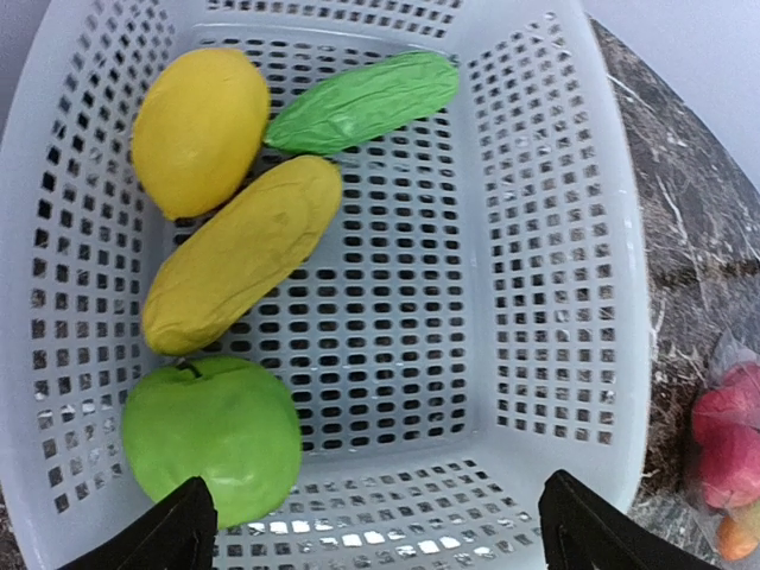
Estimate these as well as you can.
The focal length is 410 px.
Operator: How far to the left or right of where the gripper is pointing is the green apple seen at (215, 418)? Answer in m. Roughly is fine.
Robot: 0.06 m left.
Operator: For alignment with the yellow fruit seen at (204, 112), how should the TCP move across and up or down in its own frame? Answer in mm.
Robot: 78 mm left, 93 mm up.
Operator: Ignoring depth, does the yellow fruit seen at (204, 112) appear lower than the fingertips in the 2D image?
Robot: No.
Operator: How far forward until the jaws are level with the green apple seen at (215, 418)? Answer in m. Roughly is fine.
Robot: About 0.04 m.
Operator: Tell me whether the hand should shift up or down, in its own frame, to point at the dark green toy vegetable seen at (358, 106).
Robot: Up.
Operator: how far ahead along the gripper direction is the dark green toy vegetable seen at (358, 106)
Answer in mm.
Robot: About 158 mm.
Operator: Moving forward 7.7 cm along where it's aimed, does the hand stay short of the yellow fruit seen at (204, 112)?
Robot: Yes.
